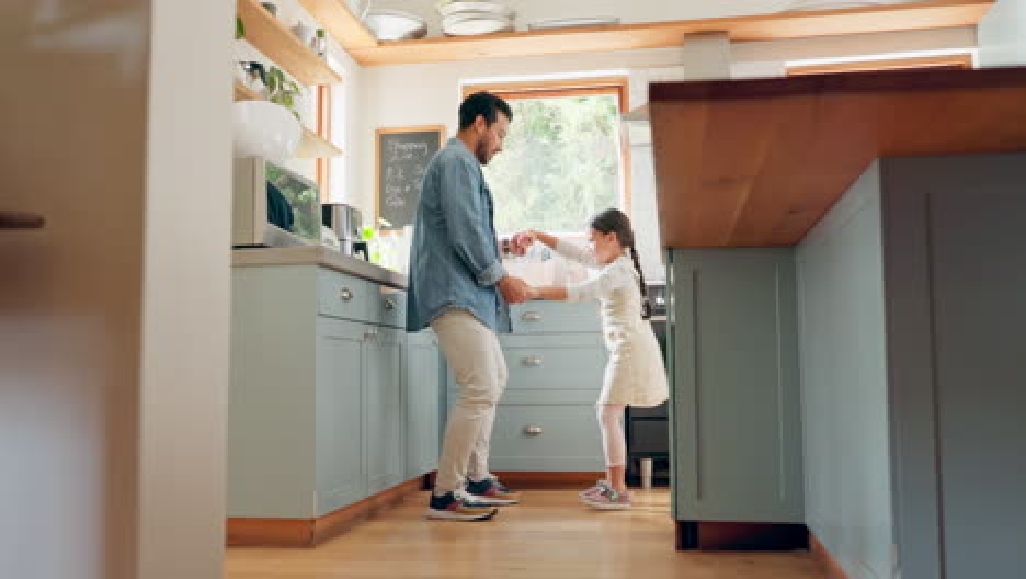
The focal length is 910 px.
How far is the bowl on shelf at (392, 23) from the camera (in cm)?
443.9
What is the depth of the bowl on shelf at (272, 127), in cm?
283.8
